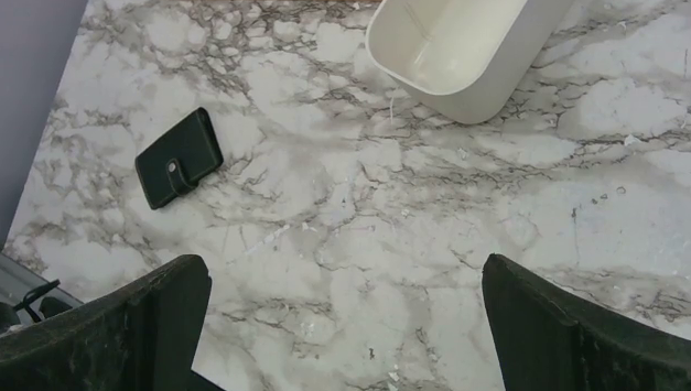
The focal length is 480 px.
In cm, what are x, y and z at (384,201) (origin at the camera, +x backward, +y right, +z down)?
(-42.0, 3.4, 0.5)

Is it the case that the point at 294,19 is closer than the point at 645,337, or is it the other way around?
the point at 645,337

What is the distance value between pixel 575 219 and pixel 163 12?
545 millimetres

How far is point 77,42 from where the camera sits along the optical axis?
696 millimetres

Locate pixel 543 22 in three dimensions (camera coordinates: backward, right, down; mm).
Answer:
(-347, 146, -127)

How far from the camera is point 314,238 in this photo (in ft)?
1.464

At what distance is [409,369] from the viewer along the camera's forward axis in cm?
38.1

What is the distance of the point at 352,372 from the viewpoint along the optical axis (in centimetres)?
40.4

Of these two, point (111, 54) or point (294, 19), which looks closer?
point (294, 19)

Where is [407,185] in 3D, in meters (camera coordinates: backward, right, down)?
(-0.413, 0.054, -0.008)

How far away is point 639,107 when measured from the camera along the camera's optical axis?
337mm

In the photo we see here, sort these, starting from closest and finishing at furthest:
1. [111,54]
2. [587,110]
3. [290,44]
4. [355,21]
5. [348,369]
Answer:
[587,110] → [348,369] → [355,21] → [290,44] → [111,54]

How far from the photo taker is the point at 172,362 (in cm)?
12.3

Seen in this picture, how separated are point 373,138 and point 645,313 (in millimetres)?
253

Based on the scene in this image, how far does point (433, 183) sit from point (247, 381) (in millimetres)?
256

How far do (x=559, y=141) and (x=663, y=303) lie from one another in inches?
5.27

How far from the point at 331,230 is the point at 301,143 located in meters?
0.095

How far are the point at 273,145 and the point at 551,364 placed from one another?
420 mm

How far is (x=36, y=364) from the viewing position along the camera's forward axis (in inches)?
2.88

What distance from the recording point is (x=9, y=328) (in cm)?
46.9

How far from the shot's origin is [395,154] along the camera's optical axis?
0.423 metres

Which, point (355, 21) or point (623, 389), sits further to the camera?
point (355, 21)

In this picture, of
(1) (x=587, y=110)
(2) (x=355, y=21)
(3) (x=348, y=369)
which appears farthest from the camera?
(2) (x=355, y=21)
